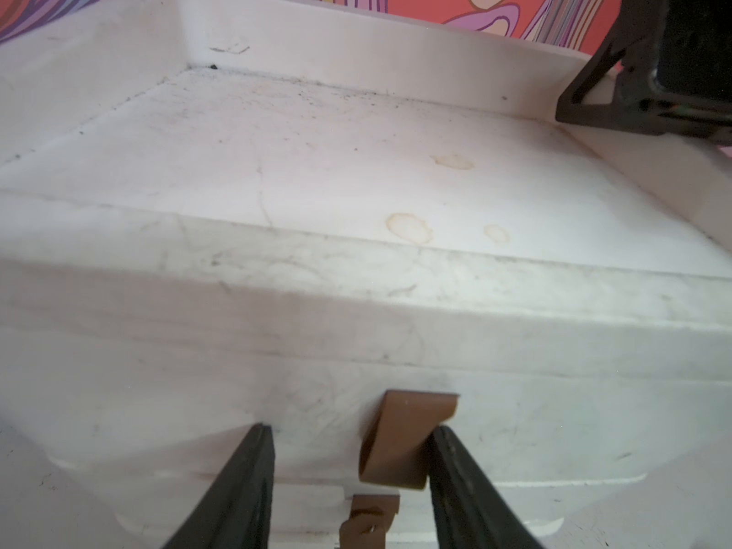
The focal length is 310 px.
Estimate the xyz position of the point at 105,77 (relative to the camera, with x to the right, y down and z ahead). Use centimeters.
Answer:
(-10.3, -7.4, 11.8)

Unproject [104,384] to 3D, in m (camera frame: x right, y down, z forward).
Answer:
(-0.065, 0.025, 0.074)

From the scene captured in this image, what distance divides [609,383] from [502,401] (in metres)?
0.03

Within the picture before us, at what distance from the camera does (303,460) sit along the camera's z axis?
10.4 centimetres

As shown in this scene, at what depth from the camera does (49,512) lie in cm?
21.2

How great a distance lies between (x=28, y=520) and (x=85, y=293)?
276mm

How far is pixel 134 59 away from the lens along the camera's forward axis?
0.13m

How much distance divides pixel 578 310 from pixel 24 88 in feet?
0.53

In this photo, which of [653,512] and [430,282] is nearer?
[430,282]

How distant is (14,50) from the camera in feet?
0.29

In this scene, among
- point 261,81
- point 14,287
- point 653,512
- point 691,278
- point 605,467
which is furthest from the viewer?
point 653,512

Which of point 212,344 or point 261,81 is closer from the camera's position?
point 212,344

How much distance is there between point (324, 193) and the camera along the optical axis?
0.319 ft

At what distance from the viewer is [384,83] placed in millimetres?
197

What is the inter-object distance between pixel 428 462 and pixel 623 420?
0.210 ft

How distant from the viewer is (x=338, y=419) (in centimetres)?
8.9

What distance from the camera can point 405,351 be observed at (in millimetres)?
74
